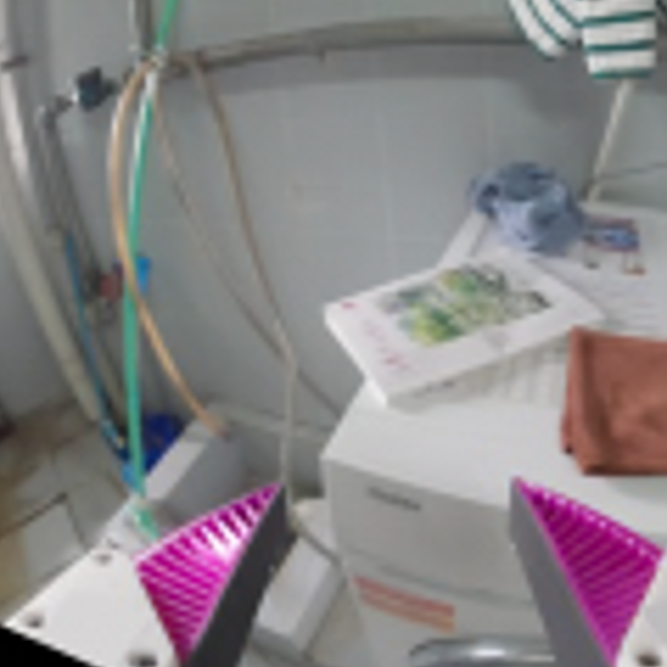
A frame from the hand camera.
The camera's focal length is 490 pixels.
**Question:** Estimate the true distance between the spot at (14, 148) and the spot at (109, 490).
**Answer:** 123.7 centimetres

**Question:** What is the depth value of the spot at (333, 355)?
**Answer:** 119.3 centimetres

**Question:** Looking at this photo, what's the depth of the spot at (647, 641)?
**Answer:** 5.7 centimetres

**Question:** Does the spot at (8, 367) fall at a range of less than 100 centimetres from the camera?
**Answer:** no

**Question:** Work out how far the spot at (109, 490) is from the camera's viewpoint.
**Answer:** 155.8 centimetres

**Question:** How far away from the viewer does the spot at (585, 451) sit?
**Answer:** 28.3 centimetres

